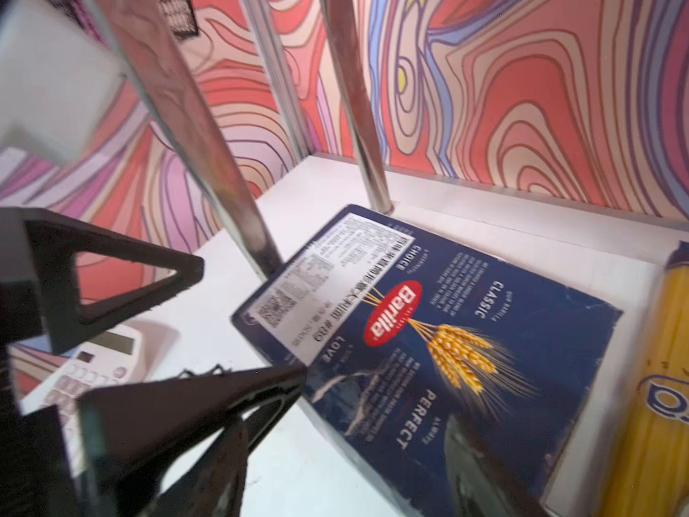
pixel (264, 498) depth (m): 0.27
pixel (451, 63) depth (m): 0.42
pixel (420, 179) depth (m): 0.53
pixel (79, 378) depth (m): 0.38
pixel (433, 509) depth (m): 0.14
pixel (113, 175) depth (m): 0.45
